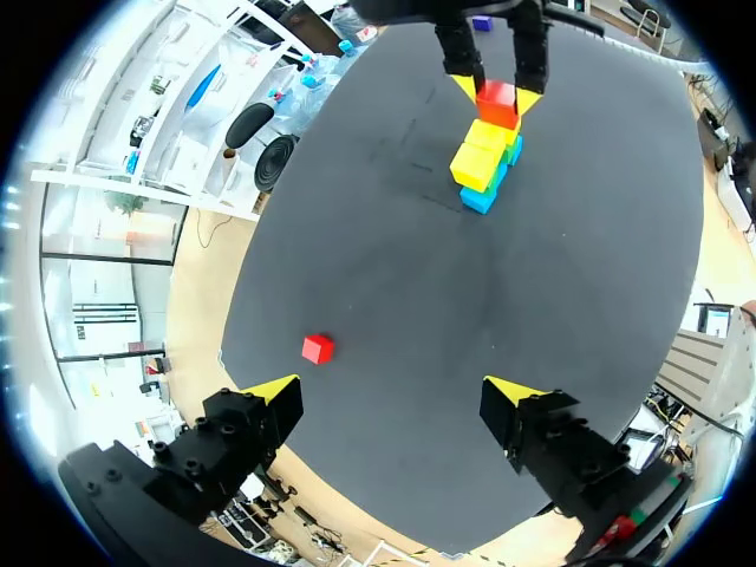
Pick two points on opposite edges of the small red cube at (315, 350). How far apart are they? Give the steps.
Physical size ≈ 4.2 cm
Edge pixels: (302, 350), (332, 350)
Size in pixels = 332 − 302 = 30 px
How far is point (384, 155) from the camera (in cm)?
31.6
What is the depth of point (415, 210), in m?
0.30
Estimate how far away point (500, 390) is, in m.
0.08
